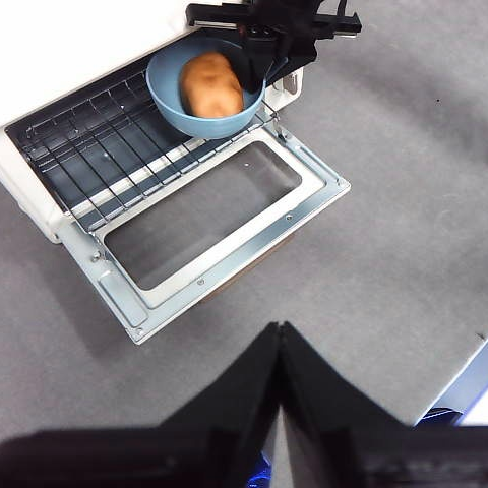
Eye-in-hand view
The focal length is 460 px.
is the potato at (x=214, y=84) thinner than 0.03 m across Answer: No.
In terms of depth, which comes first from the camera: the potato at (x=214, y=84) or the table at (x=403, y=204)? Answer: The potato.
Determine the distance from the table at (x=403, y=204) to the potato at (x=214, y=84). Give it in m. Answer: 0.272 m.
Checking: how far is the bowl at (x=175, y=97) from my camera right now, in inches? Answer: 19.5 in.
